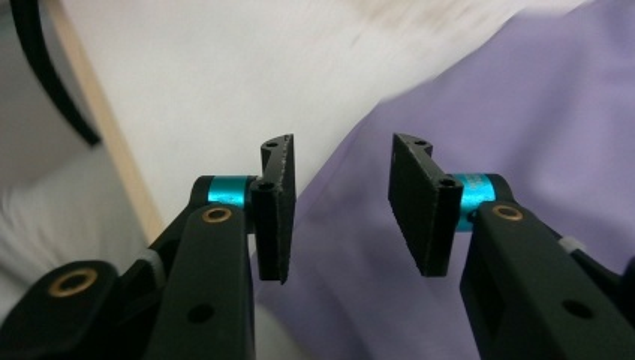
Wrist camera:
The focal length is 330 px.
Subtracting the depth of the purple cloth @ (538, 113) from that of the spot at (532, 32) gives twenty-eight millimetres.
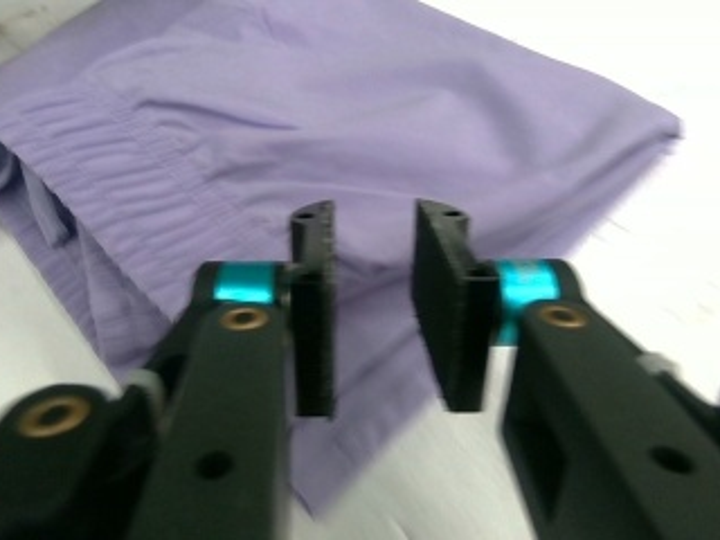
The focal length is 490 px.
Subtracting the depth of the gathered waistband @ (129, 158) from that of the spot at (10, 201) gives thirty-four millimetres.
